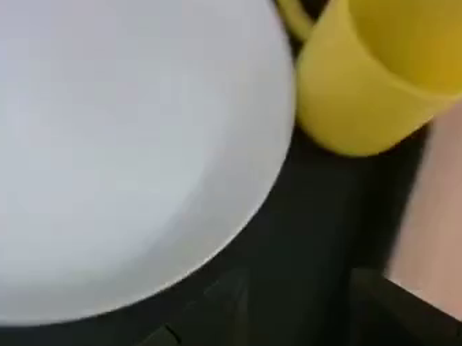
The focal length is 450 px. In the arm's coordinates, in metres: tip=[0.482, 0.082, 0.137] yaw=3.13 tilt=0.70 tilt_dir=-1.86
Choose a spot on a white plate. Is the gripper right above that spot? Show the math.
White plate: pixel (64, 101)
Where the gripper would land: (229, 331)
Offset right in the picture ≈ -0.096 m
Offset up in the picture ≈ 0.120 m
Picture right, in the arm's axes = (cos(yaw), sin(yaw)) = (cos(3.13), sin(3.13)) = (-1.000, 0.012)
Picture up, in the arm's axes = (-sin(yaw), cos(yaw)) = (-0.012, -1.000)
Move = offset right · picture right + offset up · picture up = -0.096 · (-1.000, 0.012) + 0.120 · (-0.012, -1.000) = (0.095, -0.121) m
New position = tip + move = (0.482, 0.082) + (0.095, -0.121) = (0.577, -0.039) m
Length of the move = √(0.095² + (-0.121)²) = 0.154 m
Lined up (within 0.02 m)? 0.154 ≥ 0.02, so no
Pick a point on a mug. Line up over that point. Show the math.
Mug: pixel (398, 55)
Where the gripper would land: (229, 331)
Offset right in the picture ≈ 0.087 m
Offset up in the picture ≈ 0.155 m
Picture right, in the arm's axes = (cos(yaw), sin(yaw)) = (cos(3.13), sin(3.13)) = (-1.000, 0.012)
Picture up, in the arm's axes = (-sin(yaw), cos(yaw)) = (-0.012, -1.000)
Move = offset right · picture right + offset up · picture up = 0.087 · (-1.000, 0.012) + 0.155 · (-0.012, -1.000) = (-0.089, -0.154) m
New position = tip + move = (0.482, 0.082) + (-0.089, -0.154) = (0.393, -0.072) m
Length of the move = √((-0.089)² + (-0.154)²) = 0.178 m
Lined up to begin with (within 0.02 m)? 0.178 ≥ 0.02, so no
